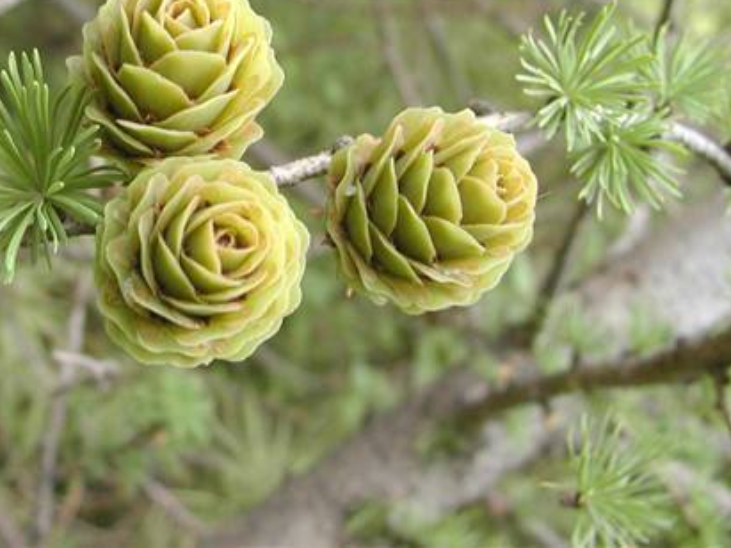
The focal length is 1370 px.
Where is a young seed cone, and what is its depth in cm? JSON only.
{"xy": [176, 68], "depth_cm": 15.8}
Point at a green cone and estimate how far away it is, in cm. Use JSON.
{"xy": [429, 210], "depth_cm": 15.9}
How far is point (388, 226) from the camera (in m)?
0.159
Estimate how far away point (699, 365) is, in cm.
20.6
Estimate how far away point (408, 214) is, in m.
0.158
